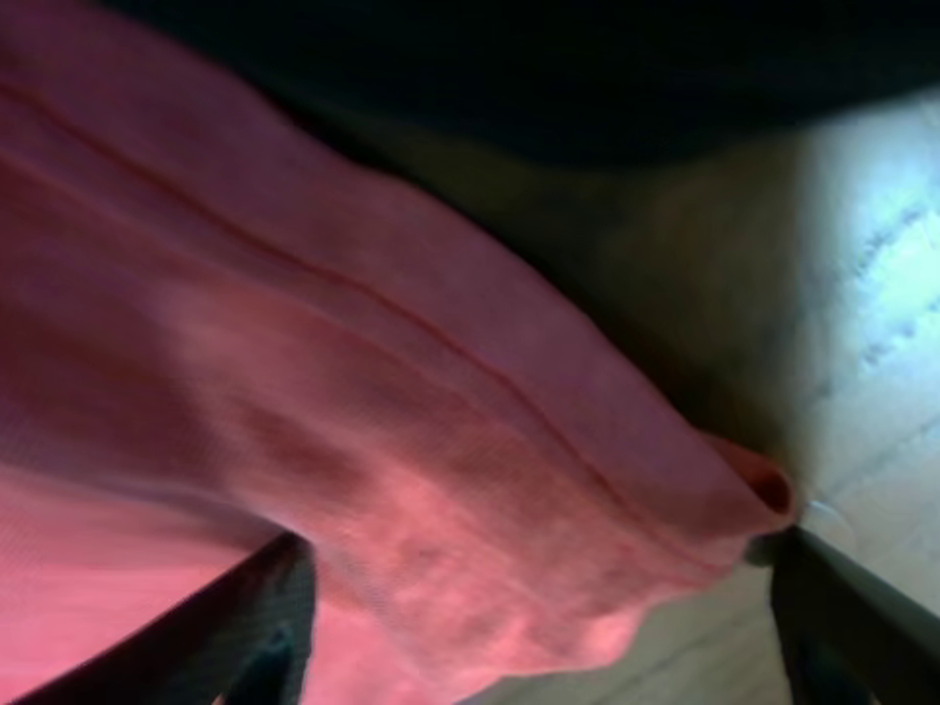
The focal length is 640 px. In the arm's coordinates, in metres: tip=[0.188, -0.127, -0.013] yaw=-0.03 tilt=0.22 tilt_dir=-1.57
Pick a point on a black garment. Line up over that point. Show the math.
Black garment: at (590, 81)
Going straight down, the gripper lands at: (537, 583)
Gap right in the picture ≈ 0.004 m
Gap up in the picture ≈ 0.070 m
Picture right, in the arm's axes = (cos(yaw), sin(yaw)) = (cos(-0.03), sin(-0.03)) = (1.000, -0.030)
Picture up, in the arm's axes = (-sin(yaw), cos(yaw)) = (0.030, 1.000)
Move = gap right × picture right + gap up × picture up = 0.004 × (1.000, -0.030) + 0.070 × (0.030, 1.000) = (0.006, 0.070) m
Target = tip + move = (0.188, -0.127) + (0.006, 0.070) = (0.194, -0.057) m
Length of the move = √(0.006² + 0.070²) = 0.070 m
Already lined up (within 0.02 m)? 0.070 ≥ 0.02, so no
